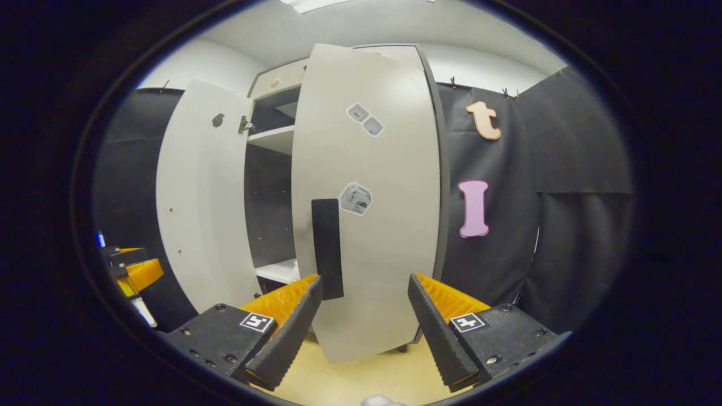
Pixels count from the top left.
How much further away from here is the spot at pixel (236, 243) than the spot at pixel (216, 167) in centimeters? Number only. 7.2
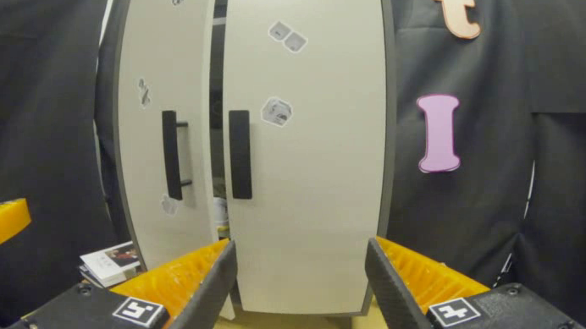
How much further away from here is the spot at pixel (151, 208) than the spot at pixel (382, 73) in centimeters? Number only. 10.2
